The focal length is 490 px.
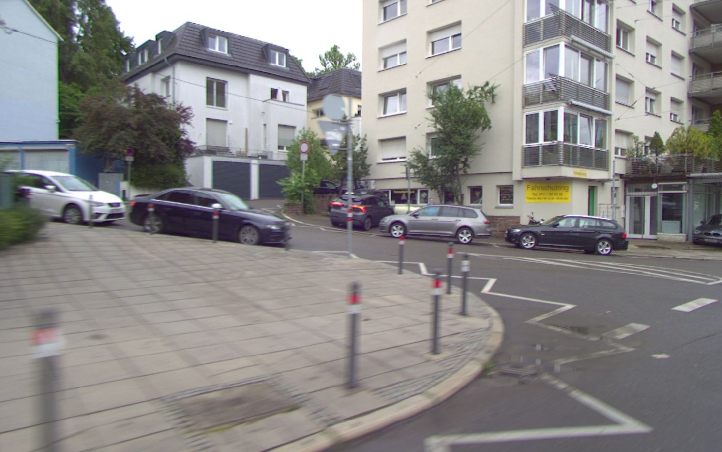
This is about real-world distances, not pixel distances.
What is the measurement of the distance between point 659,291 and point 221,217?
10.3m

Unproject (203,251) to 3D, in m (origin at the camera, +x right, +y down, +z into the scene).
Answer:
(-3.52, 0.54, 10.93)

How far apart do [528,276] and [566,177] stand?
14.1 m

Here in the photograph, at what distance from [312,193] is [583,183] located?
47.0ft

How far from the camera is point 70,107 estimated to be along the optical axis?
35.2m

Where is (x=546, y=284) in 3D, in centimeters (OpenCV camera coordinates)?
(369, 111, 971)

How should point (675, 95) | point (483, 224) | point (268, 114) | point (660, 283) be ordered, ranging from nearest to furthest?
point (660, 283) → point (483, 224) → point (675, 95) → point (268, 114)

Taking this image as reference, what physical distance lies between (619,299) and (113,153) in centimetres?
2372

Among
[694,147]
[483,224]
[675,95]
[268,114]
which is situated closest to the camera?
[483,224]

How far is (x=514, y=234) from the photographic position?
1901cm

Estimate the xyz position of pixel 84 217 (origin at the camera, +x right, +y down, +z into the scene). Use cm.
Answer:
(-797, -24, 1410)

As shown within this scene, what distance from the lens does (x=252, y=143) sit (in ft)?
127

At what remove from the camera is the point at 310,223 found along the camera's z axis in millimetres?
22363

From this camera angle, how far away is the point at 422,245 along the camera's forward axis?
1567 centimetres

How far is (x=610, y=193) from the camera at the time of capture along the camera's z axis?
25064 mm

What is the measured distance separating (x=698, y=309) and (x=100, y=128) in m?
27.3

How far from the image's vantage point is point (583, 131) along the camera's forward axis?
22307 mm

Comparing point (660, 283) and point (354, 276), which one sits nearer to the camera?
point (354, 276)

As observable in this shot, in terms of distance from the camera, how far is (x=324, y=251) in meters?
13.2

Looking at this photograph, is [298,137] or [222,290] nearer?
[222,290]

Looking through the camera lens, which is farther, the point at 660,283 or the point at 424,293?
the point at 660,283

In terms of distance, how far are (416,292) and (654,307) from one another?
12.1 ft

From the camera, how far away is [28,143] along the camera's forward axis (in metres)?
26.3
